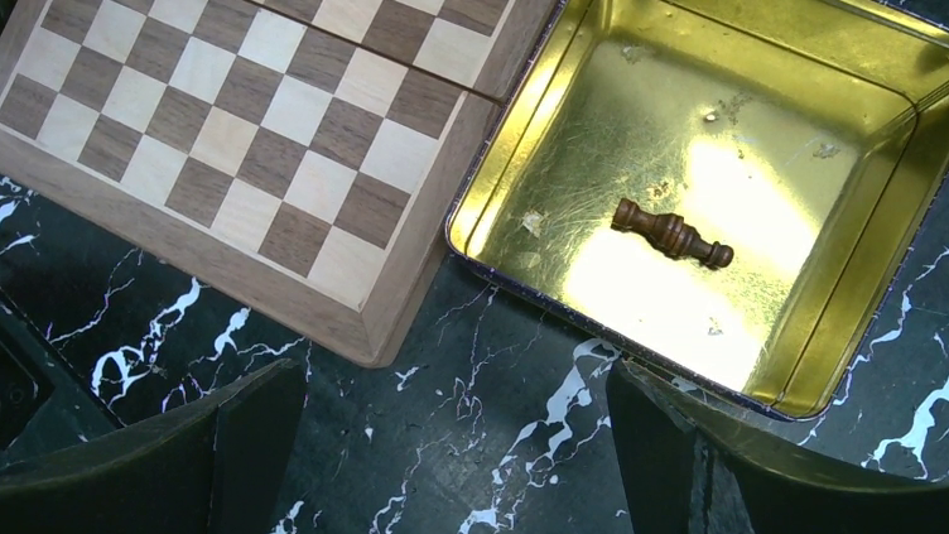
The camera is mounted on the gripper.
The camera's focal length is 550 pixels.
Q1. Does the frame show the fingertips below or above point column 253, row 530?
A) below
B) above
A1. B)

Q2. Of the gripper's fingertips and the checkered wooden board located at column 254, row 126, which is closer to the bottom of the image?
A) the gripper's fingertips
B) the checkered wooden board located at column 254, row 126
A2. A)

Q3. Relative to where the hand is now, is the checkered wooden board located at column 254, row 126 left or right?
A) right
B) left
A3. B)

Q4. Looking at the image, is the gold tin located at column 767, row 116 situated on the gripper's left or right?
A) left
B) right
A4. B)

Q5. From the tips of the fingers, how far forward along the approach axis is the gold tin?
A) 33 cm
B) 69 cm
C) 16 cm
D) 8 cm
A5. C)

